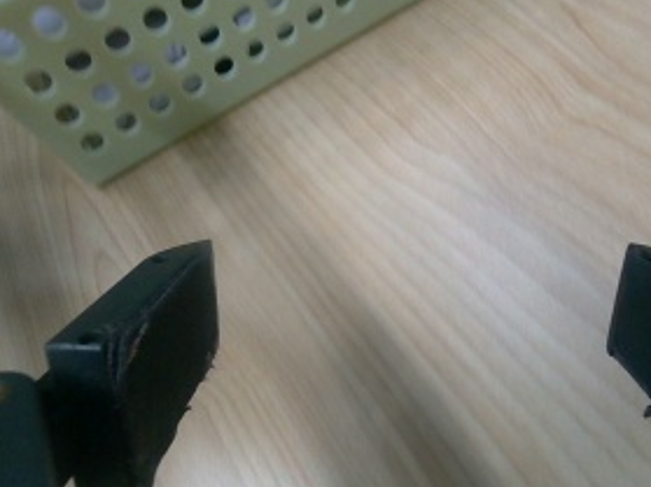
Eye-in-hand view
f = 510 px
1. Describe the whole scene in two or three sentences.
A light wood-grain surface fills most of the view, with the corner of a yellowish-green perforated container at the upper left. Dark gripper fingers reach in from the left and right edges. The middle of the surface is empty apart from a soft shadow.
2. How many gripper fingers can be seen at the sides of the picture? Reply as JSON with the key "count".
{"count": 2}
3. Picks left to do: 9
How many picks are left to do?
9 picks
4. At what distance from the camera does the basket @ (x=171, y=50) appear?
19.6cm
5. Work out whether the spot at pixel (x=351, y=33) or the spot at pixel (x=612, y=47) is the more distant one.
the spot at pixel (x=351, y=33)
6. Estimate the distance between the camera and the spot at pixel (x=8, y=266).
20.9cm
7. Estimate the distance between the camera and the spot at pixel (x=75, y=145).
20.1cm
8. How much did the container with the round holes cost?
The photo can't show what it cost, so I can't tell.
